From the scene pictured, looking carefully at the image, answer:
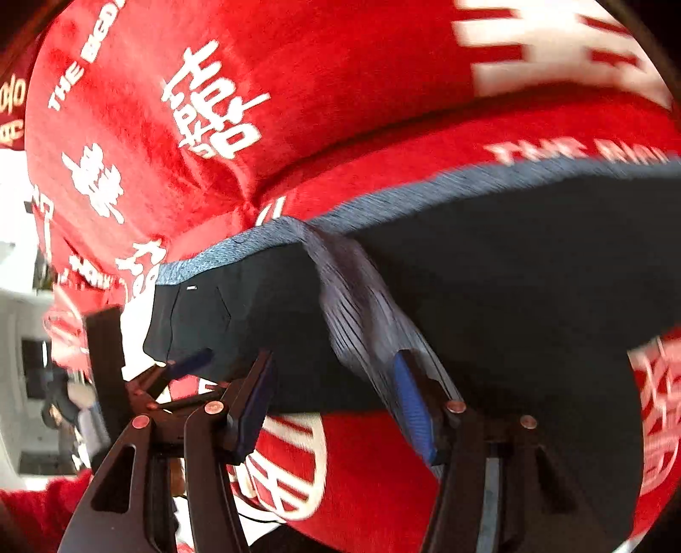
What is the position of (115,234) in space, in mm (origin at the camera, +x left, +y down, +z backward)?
(495, -122, -423)

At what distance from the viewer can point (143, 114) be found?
203mm

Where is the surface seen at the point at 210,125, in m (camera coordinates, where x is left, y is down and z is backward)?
(0.132, -0.171, -0.211)

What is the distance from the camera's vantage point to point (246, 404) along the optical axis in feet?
0.250

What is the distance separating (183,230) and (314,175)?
29.7cm

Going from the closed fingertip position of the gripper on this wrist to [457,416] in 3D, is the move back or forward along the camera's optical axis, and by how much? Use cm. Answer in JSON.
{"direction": "back", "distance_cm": 6.0}

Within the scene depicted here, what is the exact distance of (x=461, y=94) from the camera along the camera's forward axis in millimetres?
160

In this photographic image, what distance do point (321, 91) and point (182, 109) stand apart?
162mm

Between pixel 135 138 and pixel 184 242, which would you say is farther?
pixel 184 242

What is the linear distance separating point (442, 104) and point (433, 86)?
0.020 m

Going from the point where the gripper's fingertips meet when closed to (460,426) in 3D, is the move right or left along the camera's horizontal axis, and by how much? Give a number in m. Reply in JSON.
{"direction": "right", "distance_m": 0.037}

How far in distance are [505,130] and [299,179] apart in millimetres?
223

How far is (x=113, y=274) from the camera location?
65.5 centimetres

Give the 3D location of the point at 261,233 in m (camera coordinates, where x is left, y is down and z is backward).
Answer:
(0.077, -0.057, -0.258)

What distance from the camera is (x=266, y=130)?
0.700 feet

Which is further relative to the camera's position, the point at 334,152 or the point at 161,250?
the point at 161,250

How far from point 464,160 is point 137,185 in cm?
45.2

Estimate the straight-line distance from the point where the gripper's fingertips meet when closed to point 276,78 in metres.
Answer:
0.222

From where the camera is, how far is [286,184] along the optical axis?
28.6 centimetres

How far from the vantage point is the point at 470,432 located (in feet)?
0.204

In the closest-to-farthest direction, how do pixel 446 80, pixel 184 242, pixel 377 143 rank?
pixel 446 80
pixel 377 143
pixel 184 242

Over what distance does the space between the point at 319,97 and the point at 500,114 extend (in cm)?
16.7

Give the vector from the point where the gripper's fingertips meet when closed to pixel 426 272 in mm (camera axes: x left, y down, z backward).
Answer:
(-62, -48, -46)

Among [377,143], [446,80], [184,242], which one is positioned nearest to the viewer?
[446,80]

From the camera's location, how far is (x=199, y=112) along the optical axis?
0.201m

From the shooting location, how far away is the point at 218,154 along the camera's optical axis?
247mm

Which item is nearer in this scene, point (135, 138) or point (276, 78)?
point (276, 78)
